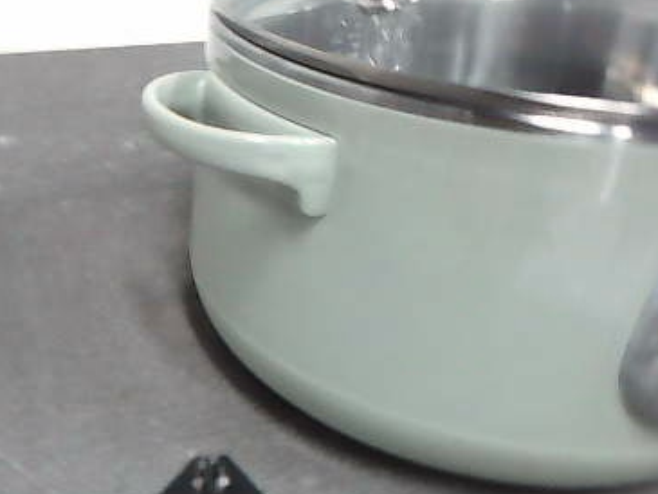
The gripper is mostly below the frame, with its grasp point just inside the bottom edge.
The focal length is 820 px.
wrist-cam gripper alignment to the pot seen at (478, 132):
7 centimetres right / 4 centimetres up
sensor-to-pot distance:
21 centimetres
